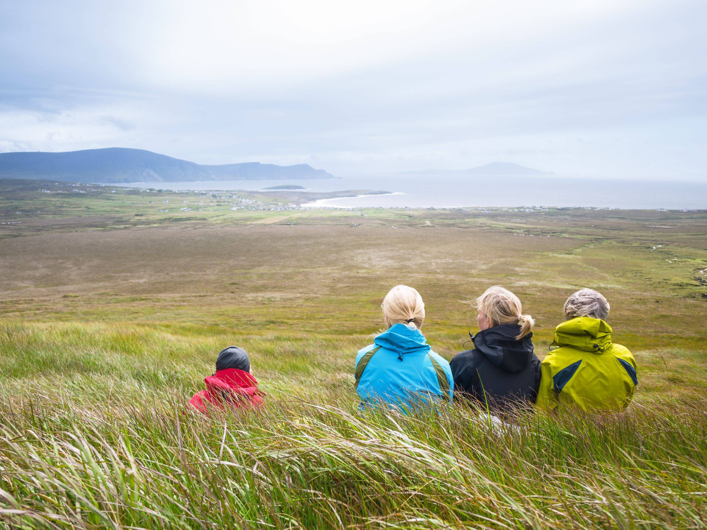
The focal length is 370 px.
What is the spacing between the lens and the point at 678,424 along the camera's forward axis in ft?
7.14

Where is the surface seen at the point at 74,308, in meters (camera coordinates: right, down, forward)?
(-22.07, 3.40, 28.89)

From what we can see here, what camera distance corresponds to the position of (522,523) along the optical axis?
3.87 ft

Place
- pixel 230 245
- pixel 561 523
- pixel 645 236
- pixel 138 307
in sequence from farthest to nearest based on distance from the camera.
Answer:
1. pixel 645 236
2. pixel 230 245
3. pixel 138 307
4. pixel 561 523

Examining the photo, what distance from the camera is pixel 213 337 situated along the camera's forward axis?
1505 centimetres

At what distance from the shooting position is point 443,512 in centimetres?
133

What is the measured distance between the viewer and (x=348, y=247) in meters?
64.1

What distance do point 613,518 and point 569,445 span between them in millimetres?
976

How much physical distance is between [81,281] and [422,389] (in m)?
49.7

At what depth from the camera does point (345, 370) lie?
928 cm

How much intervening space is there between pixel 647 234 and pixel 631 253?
1153 inches

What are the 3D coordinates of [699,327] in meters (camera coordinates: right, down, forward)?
(24.58, 4.47, 25.97)

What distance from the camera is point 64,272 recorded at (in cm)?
4562

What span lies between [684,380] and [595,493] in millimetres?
13110

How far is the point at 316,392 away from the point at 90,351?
527 centimetres

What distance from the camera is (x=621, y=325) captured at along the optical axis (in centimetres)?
2678

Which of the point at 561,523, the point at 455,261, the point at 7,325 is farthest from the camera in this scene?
the point at 455,261

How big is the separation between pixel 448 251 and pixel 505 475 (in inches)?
2403

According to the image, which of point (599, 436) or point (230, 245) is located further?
point (230, 245)

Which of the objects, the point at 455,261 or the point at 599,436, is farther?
the point at 455,261

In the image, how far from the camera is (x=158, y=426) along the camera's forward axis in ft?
6.85

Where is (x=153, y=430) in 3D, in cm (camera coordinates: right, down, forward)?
(-110, 91, 201)

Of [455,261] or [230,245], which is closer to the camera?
[455,261]
